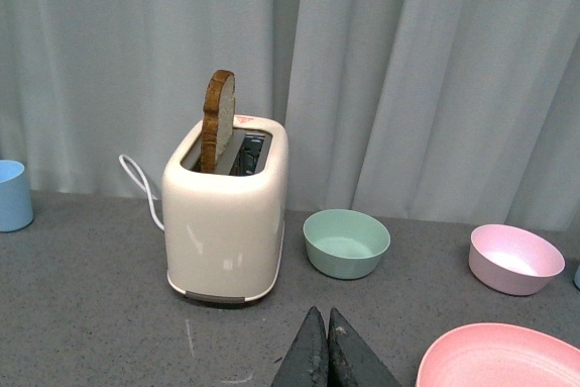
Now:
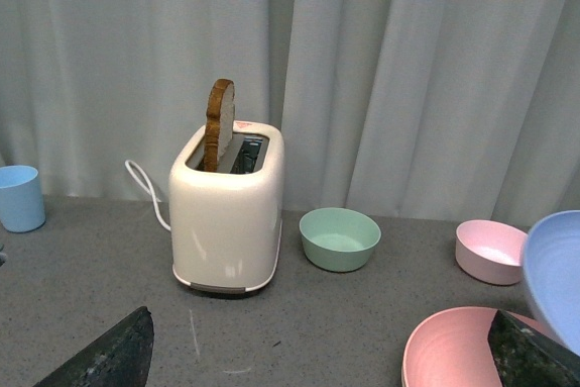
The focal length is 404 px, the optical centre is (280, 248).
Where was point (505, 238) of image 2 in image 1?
[522, 245]
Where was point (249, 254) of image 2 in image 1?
[249, 262]
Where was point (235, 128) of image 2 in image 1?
[235, 123]
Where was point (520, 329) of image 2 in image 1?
on the gripper
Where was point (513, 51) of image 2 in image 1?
[538, 42]
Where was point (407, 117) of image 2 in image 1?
[420, 113]
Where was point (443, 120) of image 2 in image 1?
[458, 117]
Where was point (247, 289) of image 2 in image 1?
[247, 299]
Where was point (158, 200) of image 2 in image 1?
[154, 198]
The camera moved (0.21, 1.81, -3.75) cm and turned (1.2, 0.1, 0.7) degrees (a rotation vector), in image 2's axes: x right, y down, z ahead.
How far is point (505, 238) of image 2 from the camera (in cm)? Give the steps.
In image 1: (522, 245)
Lens distortion: small
With the camera's turn undone = (522, 245) rotated by (-1.2, -0.1, -0.7) degrees = (521, 251)
Disparity in x = 521 - 505 = 16 px
Pixels from centre = 521 - 280 = 241 px
Depth = (focal length · move right - pixels from centre · move ahead) / disparity = (404 · 0.21 - 241 · (-3.75)) / 16 = (84.84 - (-903.75)) / 16 = 988.59 / 16 = 61.8 cm
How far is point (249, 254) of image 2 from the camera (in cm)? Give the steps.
In image 1: (249, 262)
Lens distortion: small
With the camera's turn undone = (249, 262) rotated by (-1.2, -0.1, -0.7) degrees = (248, 271)
Disparity in y = 271 - 254 = 17 px
Pixels from centre = 271 - 248 = 23 px
Depth = (focal length · move down - pixels from centre · move ahead) / disparity = (404 · 1.81 - 23 · (-3.75)) / 17 = (731.24 - (-86.25)) / 17 = 817.49 / 17 = 48.1 cm
